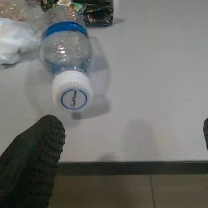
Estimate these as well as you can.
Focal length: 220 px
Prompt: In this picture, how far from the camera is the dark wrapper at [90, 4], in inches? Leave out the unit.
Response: 12.6

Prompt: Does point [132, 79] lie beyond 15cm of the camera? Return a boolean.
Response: true

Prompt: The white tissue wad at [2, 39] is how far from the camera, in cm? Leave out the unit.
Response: 24.7

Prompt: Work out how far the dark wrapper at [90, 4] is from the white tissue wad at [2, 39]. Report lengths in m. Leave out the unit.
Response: 0.139

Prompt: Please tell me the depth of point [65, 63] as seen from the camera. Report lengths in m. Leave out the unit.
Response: 0.194

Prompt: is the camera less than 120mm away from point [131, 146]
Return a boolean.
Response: false

